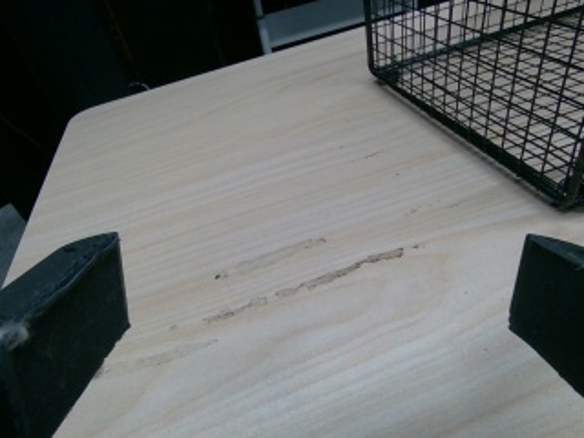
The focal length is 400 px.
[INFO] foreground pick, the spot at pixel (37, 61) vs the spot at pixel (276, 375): the spot at pixel (276, 375)
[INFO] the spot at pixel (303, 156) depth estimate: 267 millimeters
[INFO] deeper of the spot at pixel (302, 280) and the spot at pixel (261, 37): the spot at pixel (261, 37)
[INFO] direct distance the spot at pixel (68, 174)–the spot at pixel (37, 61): 1248 millimeters
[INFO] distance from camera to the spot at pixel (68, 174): 321 millimeters
